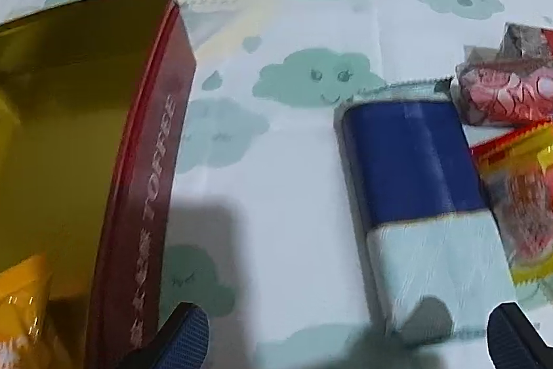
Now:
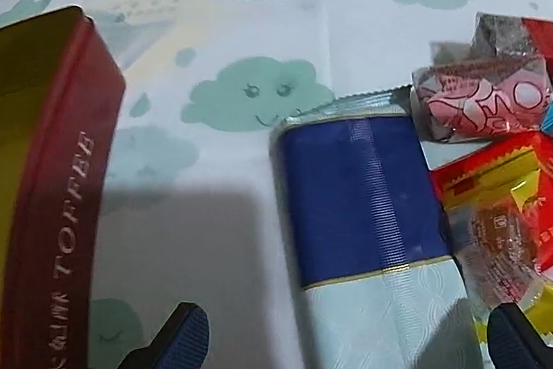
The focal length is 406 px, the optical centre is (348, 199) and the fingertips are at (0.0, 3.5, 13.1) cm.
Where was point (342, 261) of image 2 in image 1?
[403, 208]
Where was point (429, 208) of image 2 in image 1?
[470, 173]
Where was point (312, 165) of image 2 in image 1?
[376, 134]
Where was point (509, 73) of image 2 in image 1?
[533, 69]
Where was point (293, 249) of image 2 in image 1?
[361, 199]
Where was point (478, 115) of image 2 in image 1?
[508, 102]
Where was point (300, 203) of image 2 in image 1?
[367, 163]
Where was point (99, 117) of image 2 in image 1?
[178, 88]
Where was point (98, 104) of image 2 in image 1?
[178, 76]
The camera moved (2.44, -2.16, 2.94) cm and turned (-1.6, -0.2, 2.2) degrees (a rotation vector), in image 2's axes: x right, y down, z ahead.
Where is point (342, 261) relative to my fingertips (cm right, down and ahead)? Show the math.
Match in image 1: (403, 208)
Lens distortion: small
Corrected for the turn = (403, 208) rotated by (1.6, 0.2, -2.2) degrees = (405, 195)
Shift in y = 195 − 261 = -66 px
Pixels from centre = 195 − 199 = -4 px
Depth = (focal length × move down − pixels from centre × move ahead) ÷ shift = (406 × (-2.16) − (-4) × 2.94) ÷ (-66) = (-876.96 − (-11.76)) ÷ (-66) = -865.2 ÷ (-66) = 13.1 cm
Right of the camera = (x − centre x) × depth ÷ focal length = (342 − 348) × 13.1 ÷ 406 = -0.2 cm
Down from the camera = (y − centre y) × depth ÷ focal length = (261 − 199) × 13.1 ÷ 406 = 2.0 cm
Offset = (right, down, depth) − fingertips = (-0.2, 2.0, 13.1) − (0.0, 3.5, 13.1) = (-0.2, -1.5, 0.0) cm
Would closing now pinch that exact spot? maybe
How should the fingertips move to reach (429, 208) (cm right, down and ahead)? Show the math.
Match in image 1: (470, 173)
Lens distortion: small
Corrected for the turn = (470, 173) rotated by (1.6, 0.2, -2.2) degrees = (471, 157)
Shift in y = 157 − 208 = -51 px
Pixels from centre = 157 − 199 = -42 px
Depth = (focal length × move down − pixels from centre × move ahead) ÷ shift = (406 × (-2.16) − (-42) × 2.94) ÷ (-51) = (-876.96 − (-123.48)) ÷ (-51) = -753.48 ÷ (-51) = 14.8 cm
Right of the camera = (x − centre x) × depth ÷ focal length = (429 − 348) × 14.8 ÷ 406 = 3.0 cm
Down from the camera = (y − centre y) × depth ÷ focal length = (208 − 199) × 14.8 ÷ 406 = 0.3 cm
Offset = (right, down, depth) − fingertips = (3.0, 0.3, 14.8) − (0.0, 3.5, 13.1) = (3.0, -3.2, 1.7) cm
Would closing now pinch that exact spot? no
